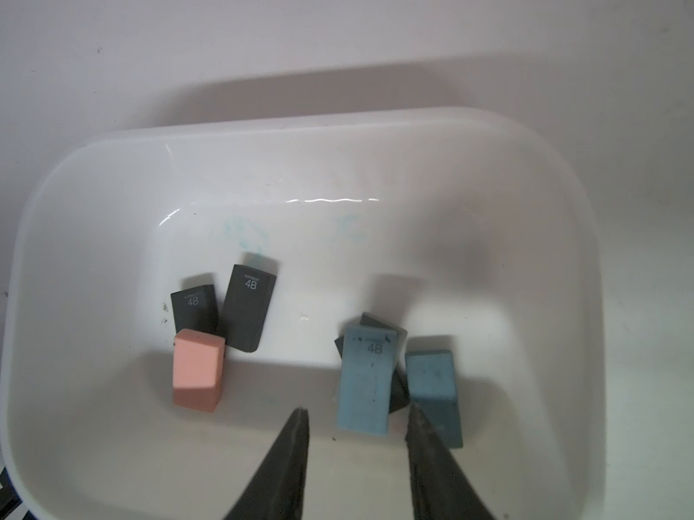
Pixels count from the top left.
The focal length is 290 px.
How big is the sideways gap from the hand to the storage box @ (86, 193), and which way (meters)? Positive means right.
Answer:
-0.142
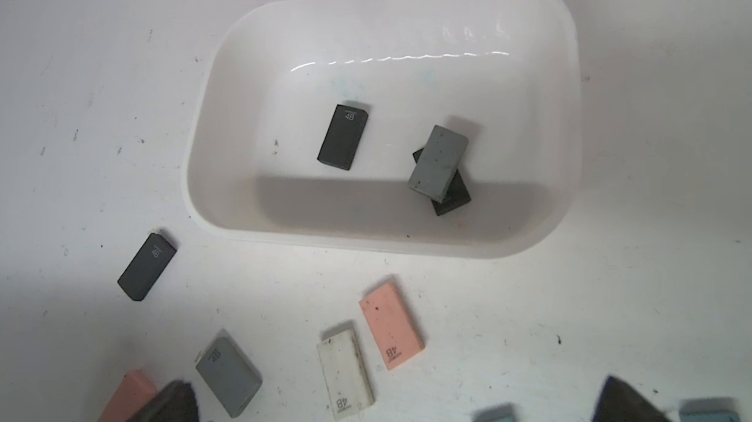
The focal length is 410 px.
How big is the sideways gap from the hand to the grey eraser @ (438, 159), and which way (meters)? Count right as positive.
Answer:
+0.027
